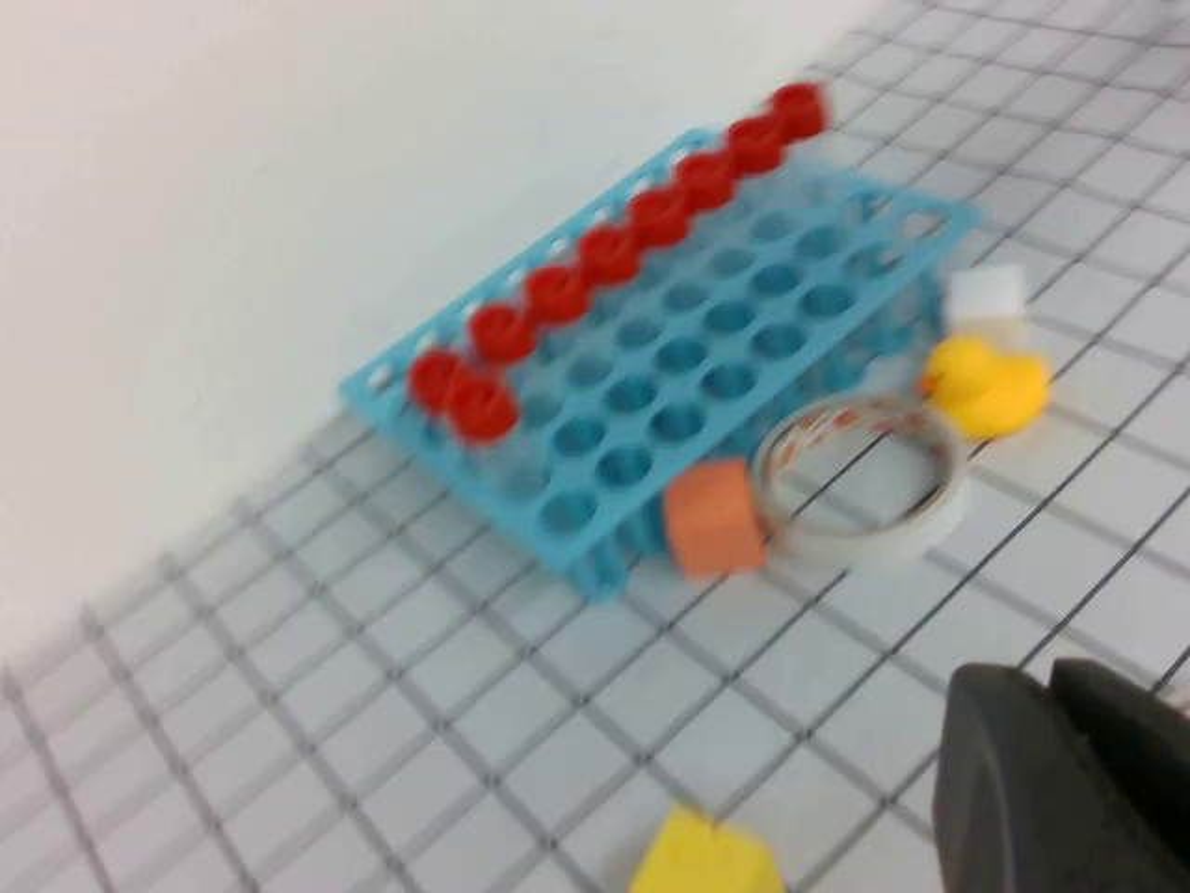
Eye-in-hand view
Would you mind estimating how wide the tape roll is? 8.7 centimetres.
